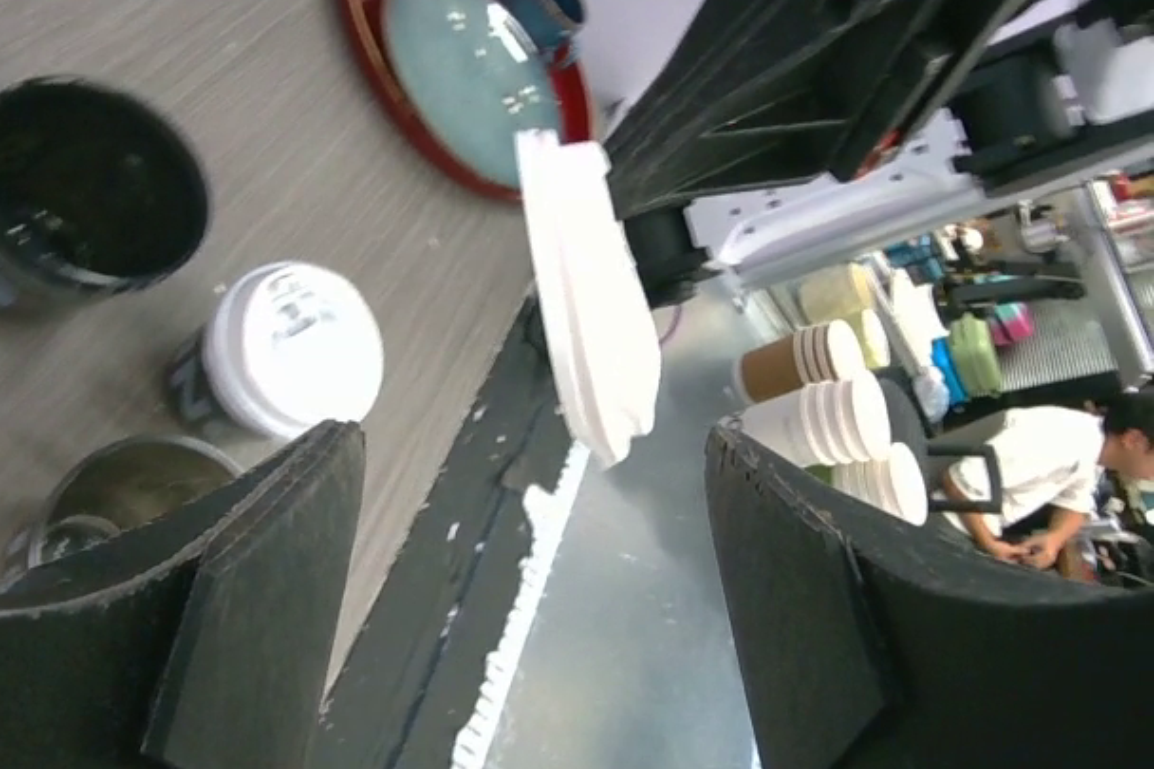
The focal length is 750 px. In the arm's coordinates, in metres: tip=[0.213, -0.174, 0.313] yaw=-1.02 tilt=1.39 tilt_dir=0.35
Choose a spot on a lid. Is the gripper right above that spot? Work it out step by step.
Lid: at (598, 327)
Spot straight below the gripper: (50, 570)
Gap right in the image ≈ 0.007 m
Gap up in the image ≈ 0.021 m
Image right, in the arm's axes = (cos(yaw), sin(yaw)) = (cos(-1.02), sin(-1.02)) = (0.523, -0.852)
Image up, in the arm's axes = (-sin(yaw), cos(yaw)) = (0.852, 0.523)
Move = gap right × image right + gap up × image up = 0.007 × (0.523, -0.852) + 0.021 × (0.852, 0.523) = (0.022, 0.005) m
New position = tip + move = (0.213, -0.174) + (0.022, 0.005) = (0.235, -0.169) m
Length of the move = √(0.022² + 0.005²) = 0.023 m
Lined up (within 0.02 m)? 0.023 ≥ 0.02, so no
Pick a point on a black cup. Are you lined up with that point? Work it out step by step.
Black cup: at (84, 198)
Spot straight below the gripper: (50, 570)
Gap right in the image ≈ -0.037 m (measured in the arm's xy plane; from this camera angle, the point appears right of the landing spot)
Gap up in the image ≈ 0.167 m
Image right, in the arm's axes = (cos(yaw), sin(yaw)) = (cos(-1.02), sin(-1.02)) = (0.523, -0.852)
Image up, in the arm's axes = (-sin(yaw), cos(yaw)) = (0.852, 0.523)
Move = gap right × image right + gap up × image up = -0.037 × (0.523, -0.852) + 0.167 × (0.852, 0.523) = (0.123, 0.119) m
New position = tip + move = (0.213, -0.174) + (0.123, 0.119) = (0.336, -0.055) m
Length of the move = √(0.123² + 0.119²) = 0.171 m
Lined up (within 0.02 m)? 0.171 ≥ 0.02, so no
